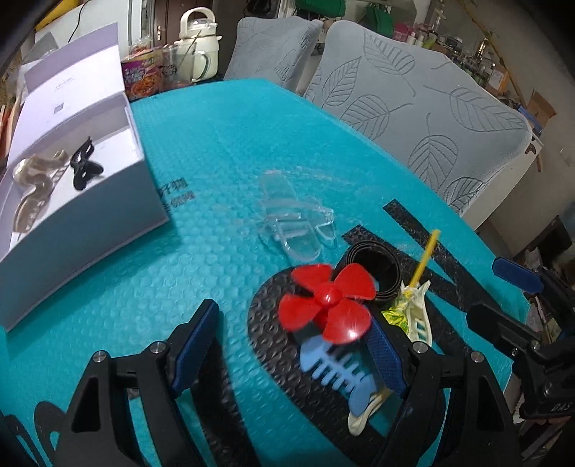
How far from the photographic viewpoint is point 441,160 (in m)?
0.282

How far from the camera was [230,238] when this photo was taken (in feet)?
0.493

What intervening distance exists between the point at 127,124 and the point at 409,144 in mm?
451

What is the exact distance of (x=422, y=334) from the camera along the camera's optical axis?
0.111 metres

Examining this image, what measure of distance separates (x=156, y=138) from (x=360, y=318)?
27.6cm

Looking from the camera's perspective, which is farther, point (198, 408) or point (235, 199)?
point (235, 199)

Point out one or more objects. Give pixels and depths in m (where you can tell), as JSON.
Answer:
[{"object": "small black hair clip", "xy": [83, 171]}, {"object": "yellow stick", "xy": [426, 258]}, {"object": "open lavender-white gift box", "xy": [72, 194]}, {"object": "light blue toothed hair clip", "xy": [337, 370], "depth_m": 0.104}, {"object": "black ring-shaped band", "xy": [373, 264]}, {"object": "red plastic propeller", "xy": [328, 297], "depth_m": 0.105}]

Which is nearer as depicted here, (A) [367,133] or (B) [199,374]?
(B) [199,374]

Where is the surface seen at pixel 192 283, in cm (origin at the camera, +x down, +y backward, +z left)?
(2.5, -12.7, 5.9)

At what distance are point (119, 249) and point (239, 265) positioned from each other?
0.311 ft

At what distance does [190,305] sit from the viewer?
11.9cm

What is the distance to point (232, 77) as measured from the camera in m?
0.654

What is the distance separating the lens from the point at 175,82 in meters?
0.309

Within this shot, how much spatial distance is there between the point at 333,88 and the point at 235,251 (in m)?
0.408

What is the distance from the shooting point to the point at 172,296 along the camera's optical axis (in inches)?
4.73

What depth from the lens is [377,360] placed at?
0.084 metres

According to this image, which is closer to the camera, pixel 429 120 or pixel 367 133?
pixel 429 120

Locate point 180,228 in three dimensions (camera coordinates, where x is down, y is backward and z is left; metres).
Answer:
(-0.011, -0.148, 0.077)
